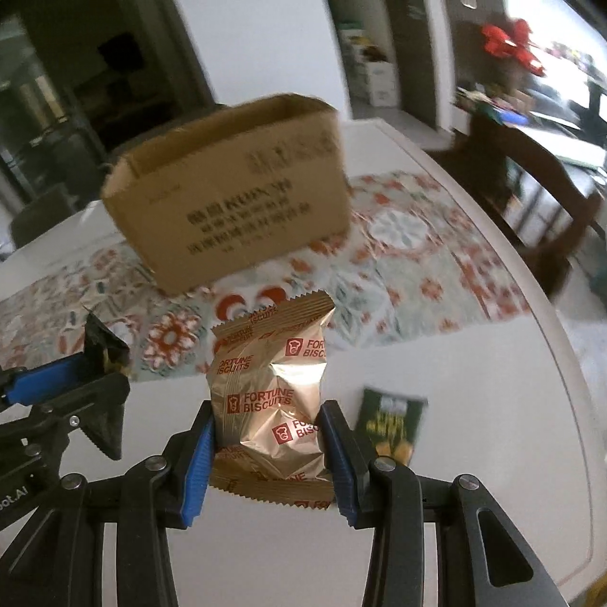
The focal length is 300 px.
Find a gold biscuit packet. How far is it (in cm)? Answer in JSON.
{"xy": [263, 378], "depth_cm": 10.1}
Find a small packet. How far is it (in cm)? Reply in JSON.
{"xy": [388, 419], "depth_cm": 19.0}
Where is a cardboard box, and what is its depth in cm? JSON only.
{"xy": [231, 190], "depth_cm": 24.4}
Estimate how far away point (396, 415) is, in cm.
18.9
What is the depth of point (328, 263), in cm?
30.3
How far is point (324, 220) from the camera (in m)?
0.298
